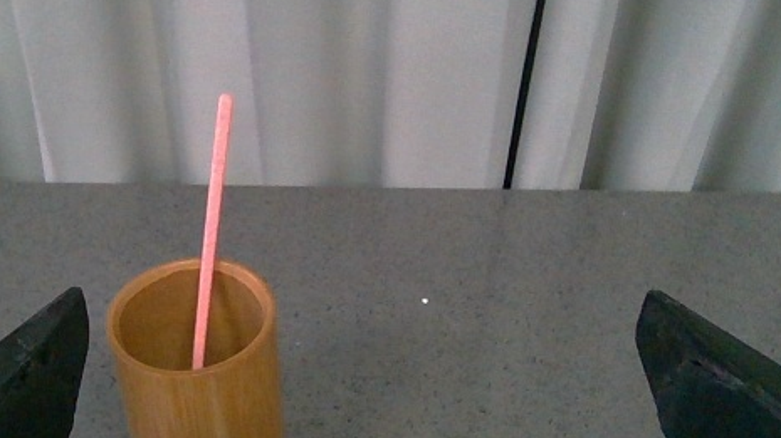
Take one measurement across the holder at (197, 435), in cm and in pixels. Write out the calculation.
Real size ≈ 7.5 cm
Edges: (122, 407), (280, 398)
Size in pixels = √((280 − 122)² + (407 − 398)²) = 158 px
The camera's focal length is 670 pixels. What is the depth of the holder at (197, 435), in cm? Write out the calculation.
Depth = focal length × real size ÷ size in pixels = 670 × 7.5 ÷ 158 = 31.8 cm
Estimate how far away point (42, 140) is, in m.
0.645
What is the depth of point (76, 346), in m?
0.097
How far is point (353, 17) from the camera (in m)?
0.601
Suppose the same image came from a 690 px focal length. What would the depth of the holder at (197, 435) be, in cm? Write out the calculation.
Depth = focal length × real size ÷ size in pixels = 690 × 7.5 ÷ 158 = 32.8 cm
